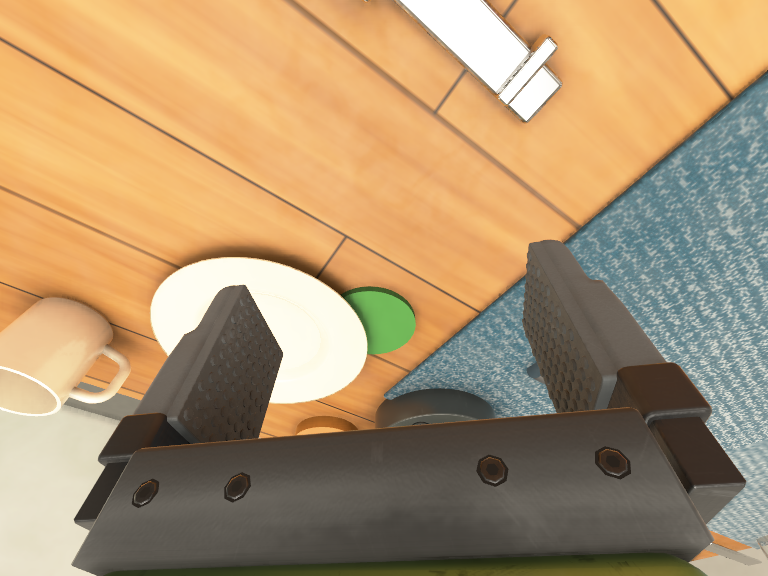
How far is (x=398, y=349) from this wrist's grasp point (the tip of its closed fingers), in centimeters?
31.9

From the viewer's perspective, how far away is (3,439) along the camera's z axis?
166.7 cm

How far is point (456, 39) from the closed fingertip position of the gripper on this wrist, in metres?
0.201

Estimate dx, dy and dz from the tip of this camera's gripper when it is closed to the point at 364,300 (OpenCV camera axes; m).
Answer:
(-0.023, 0.007, 0.250)

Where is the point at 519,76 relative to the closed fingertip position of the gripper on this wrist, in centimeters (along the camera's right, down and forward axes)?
(8.8, -14.7, 10.8)

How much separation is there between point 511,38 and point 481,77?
0.089 feet

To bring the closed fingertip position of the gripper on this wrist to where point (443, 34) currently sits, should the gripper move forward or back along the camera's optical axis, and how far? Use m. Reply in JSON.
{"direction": "forward", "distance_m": 0.101}

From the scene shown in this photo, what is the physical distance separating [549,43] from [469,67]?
0.163 ft

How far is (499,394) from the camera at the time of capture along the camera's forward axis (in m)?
0.485

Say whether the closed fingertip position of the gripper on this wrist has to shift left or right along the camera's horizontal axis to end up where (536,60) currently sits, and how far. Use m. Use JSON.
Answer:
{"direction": "right", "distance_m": 0.097}

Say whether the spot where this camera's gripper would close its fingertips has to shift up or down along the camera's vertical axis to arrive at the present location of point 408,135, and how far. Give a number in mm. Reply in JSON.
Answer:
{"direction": "up", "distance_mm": 125}

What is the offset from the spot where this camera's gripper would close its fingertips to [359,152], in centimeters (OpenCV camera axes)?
(-2.2, -11.5, 15.9)

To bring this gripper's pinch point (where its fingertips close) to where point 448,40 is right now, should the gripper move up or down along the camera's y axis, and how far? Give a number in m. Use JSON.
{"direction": "up", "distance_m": 0.167}

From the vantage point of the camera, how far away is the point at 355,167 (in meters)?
0.298

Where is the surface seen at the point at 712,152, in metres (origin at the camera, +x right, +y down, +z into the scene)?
(0.254, -0.105, 0.278)

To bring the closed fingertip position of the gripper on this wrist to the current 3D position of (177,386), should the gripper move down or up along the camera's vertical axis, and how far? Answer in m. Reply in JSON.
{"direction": "down", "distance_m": 0.019}

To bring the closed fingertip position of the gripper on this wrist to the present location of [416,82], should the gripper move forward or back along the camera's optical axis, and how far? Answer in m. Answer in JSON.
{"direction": "forward", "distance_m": 0.127}

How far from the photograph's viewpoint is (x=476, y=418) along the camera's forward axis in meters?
0.457

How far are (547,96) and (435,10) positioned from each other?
9.6cm

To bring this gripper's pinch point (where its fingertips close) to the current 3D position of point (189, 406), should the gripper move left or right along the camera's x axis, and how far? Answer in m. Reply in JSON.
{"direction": "left", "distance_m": 0.051}
